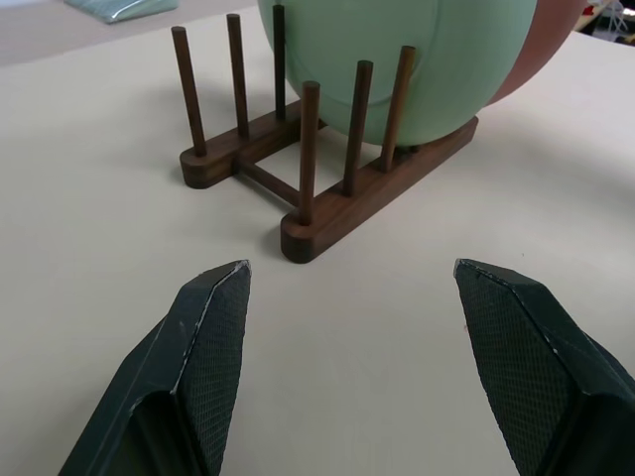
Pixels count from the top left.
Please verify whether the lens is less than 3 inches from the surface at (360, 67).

no

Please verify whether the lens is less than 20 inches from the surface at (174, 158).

yes

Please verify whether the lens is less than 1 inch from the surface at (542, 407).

no

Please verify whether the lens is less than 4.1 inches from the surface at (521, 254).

no

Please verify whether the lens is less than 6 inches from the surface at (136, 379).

yes

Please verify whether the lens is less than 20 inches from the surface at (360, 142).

yes

